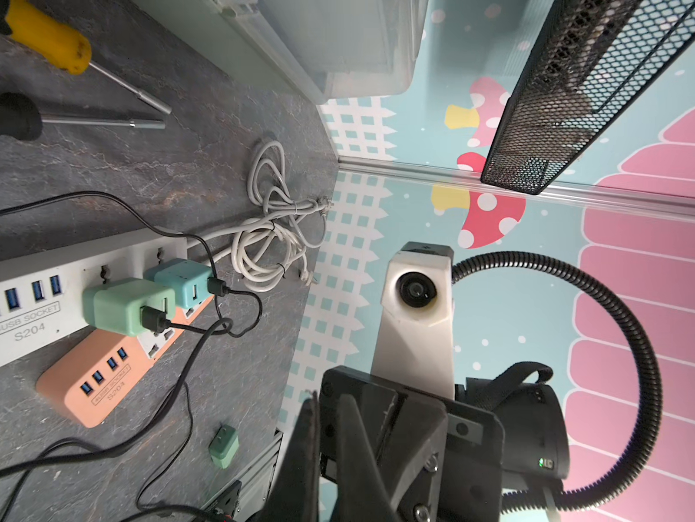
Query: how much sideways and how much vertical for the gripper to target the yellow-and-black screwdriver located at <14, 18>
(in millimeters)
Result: left: 166, up: 122
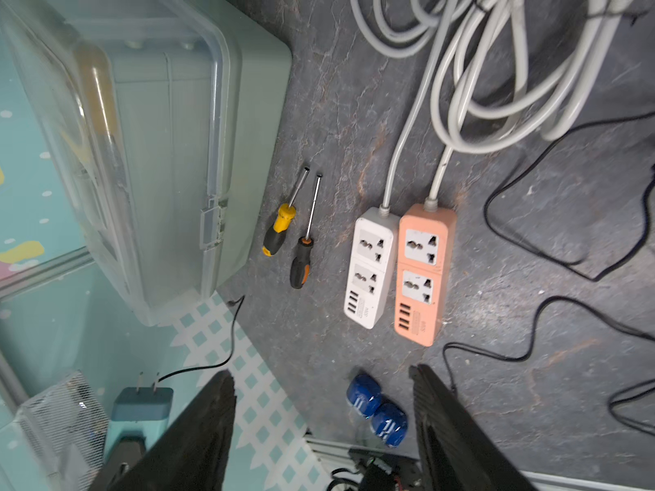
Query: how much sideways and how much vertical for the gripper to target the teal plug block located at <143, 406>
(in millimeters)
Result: left: 148, down: 129
